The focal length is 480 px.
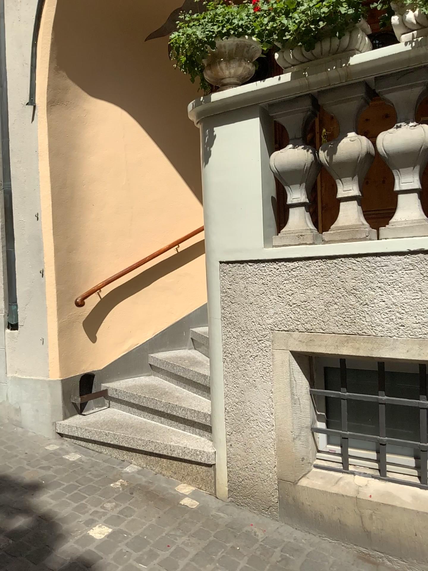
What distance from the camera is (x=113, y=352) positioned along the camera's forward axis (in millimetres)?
3893

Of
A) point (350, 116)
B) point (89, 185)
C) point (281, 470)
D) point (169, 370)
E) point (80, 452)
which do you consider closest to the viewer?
point (350, 116)

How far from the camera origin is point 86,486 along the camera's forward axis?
2.81 m

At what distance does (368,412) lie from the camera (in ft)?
8.34

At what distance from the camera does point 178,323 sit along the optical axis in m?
4.16

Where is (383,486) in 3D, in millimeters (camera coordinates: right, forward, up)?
(824, 2328, -989)

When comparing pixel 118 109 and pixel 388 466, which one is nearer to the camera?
pixel 388 466

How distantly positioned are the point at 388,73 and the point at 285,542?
2320 millimetres

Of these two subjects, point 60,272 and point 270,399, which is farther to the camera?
point 60,272

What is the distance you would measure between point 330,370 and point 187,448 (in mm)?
991

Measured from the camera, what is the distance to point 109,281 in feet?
12.7

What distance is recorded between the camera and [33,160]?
11.5 ft

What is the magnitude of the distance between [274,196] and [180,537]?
182 cm

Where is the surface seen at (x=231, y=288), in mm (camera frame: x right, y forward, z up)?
(96, 2691, -22)

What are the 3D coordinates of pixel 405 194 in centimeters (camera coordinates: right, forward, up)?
(90, 225, 42)

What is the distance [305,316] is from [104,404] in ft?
6.68

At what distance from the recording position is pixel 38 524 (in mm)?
2439

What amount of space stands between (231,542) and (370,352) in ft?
3.83

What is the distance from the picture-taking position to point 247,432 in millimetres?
2664

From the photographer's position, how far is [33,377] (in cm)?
359

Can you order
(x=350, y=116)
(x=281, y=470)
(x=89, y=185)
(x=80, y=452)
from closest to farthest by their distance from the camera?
(x=350, y=116), (x=281, y=470), (x=80, y=452), (x=89, y=185)

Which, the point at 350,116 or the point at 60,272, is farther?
the point at 60,272

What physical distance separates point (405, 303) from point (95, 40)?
3111 millimetres
